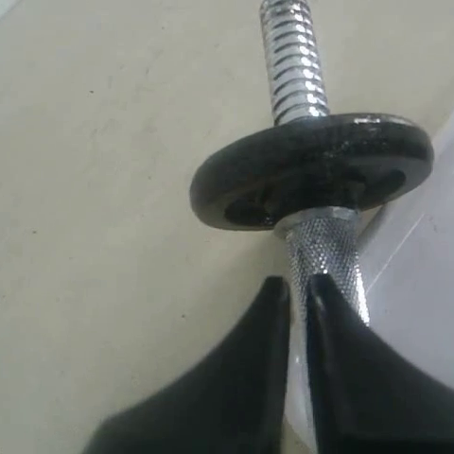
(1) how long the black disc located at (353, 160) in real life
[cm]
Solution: ~8.0 cm
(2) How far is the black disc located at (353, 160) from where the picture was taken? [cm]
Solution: ~13.4 cm
